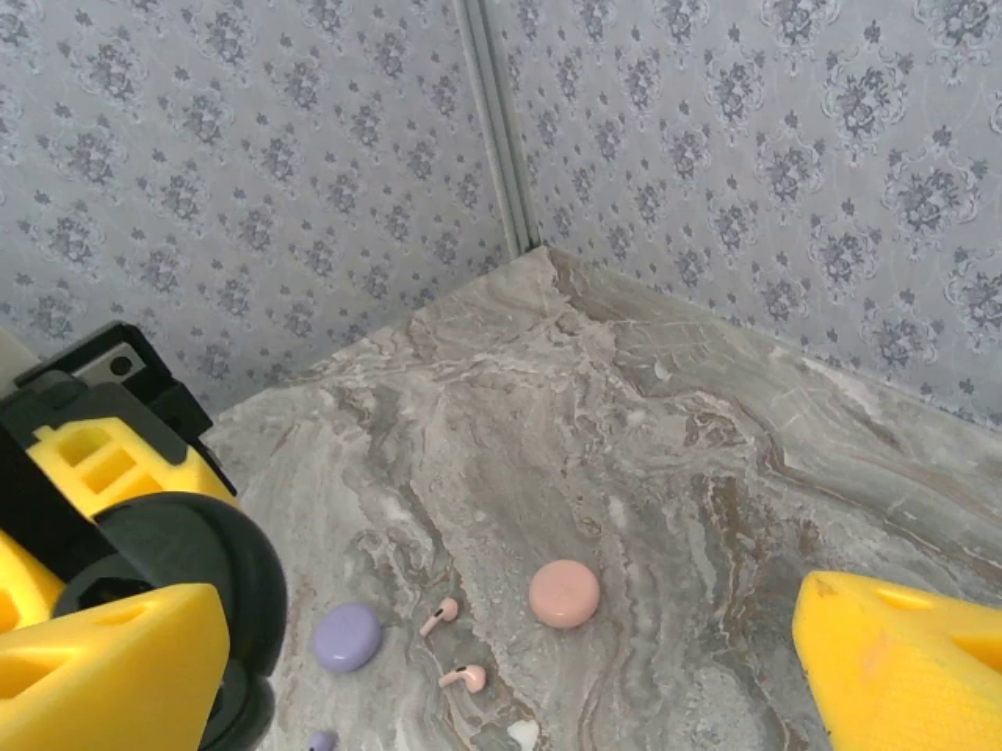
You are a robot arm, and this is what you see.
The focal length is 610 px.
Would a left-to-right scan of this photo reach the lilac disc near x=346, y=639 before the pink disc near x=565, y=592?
yes
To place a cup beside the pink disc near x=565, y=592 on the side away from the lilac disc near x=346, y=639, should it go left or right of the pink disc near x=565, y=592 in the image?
right
